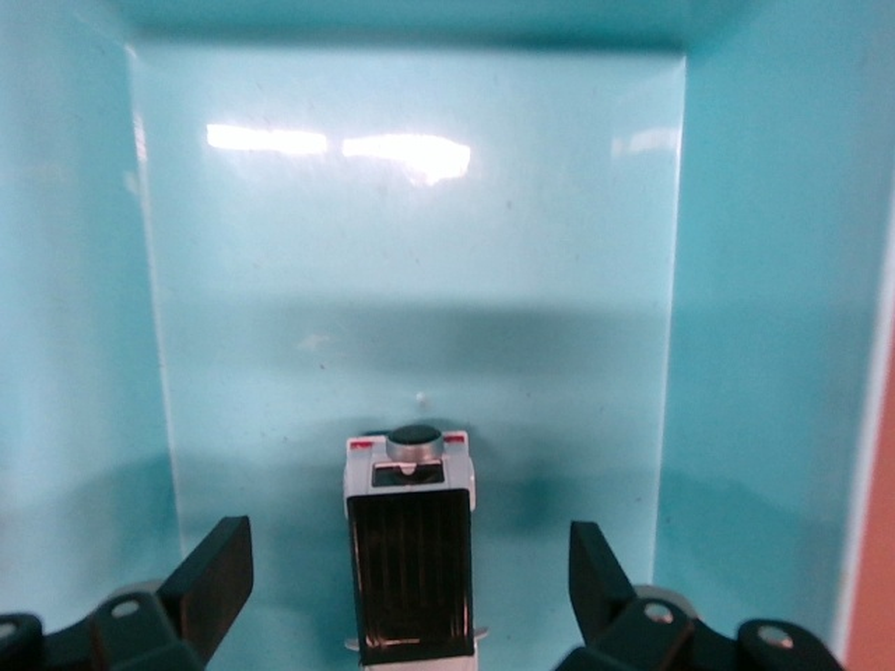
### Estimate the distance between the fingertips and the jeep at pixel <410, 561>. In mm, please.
34 mm.

